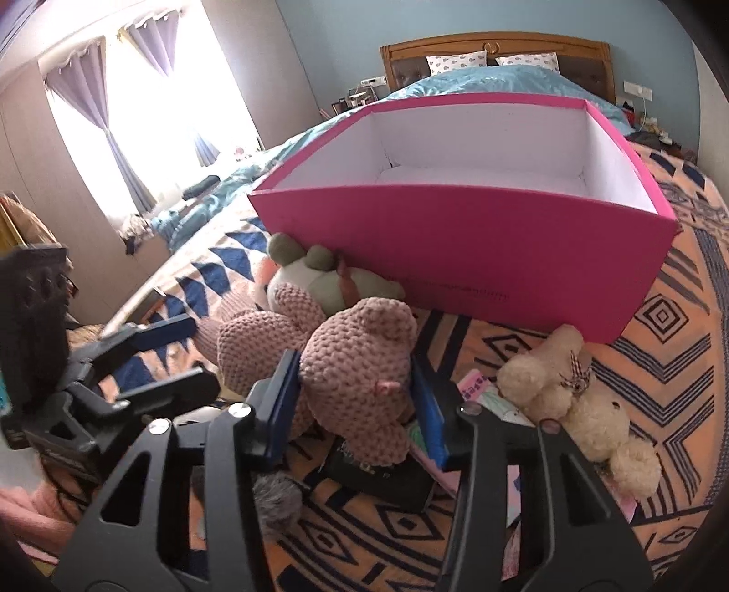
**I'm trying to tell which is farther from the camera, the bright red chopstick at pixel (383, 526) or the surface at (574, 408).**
not visible

